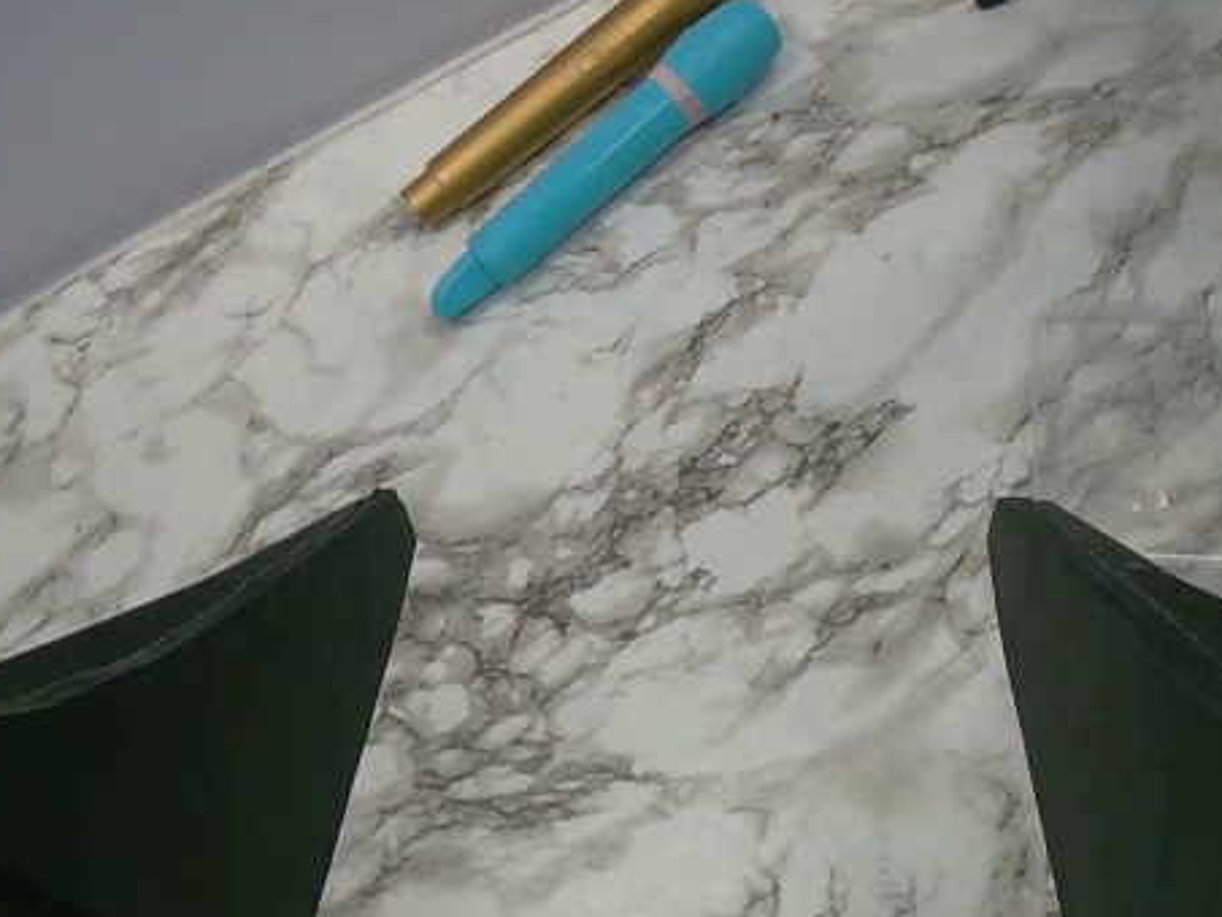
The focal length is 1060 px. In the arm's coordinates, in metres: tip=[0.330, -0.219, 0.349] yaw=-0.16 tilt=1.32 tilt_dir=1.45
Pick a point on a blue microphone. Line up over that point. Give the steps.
Blue microphone: at (615, 152)
Where the gripper would land: (857, 774)
Gap right in the picture: about -0.111 m
Gap up in the picture: about 0.305 m
Picture right, in the arm's axes = (cos(yaw), sin(yaw)) = (cos(-0.16), sin(-0.16)) = (0.987, -0.159)
Picture up, in the arm's axes = (-sin(yaw), cos(yaw)) = (0.159, 0.987)
Move = gap right * picture right + gap up * picture up = -0.111 * (0.987, -0.159) + 0.305 * (0.159, 0.987) = (-0.061, 0.319) m
New position = tip + move = (0.330, -0.219) + (-0.061, 0.319) = (0.269, 0.100) m
Length of the move = sqrt((-0.061)^2 + 0.319^2) = 0.325 m
Lined up before the move (within 0.02 m)? 0.325 >= 0.02, so no
